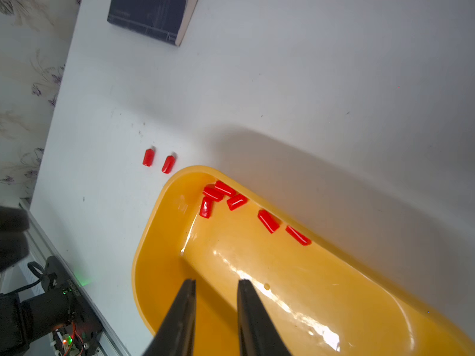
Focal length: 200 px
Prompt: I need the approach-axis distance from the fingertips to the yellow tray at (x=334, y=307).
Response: The forward offset of the yellow tray at (x=334, y=307) from the gripper's fingertips along the tool axis is 47 mm.

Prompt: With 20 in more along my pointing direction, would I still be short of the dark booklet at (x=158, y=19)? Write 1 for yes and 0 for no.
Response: 0

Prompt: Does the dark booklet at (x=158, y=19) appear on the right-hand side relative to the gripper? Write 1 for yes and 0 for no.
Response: 0

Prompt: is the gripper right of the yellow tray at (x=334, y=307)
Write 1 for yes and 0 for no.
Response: 0

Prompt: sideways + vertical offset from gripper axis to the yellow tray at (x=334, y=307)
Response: Aligning the claw with the yellow tray at (x=334, y=307) in the gripper's own frame takes 107 mm right and 86 mm down.

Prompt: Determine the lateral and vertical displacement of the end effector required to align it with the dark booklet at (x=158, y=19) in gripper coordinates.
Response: In the tool frame, pointing the fingers straight at the dark booklet at (x=158, y=19) calls for a shift of 78 mm left and 148 mm up.

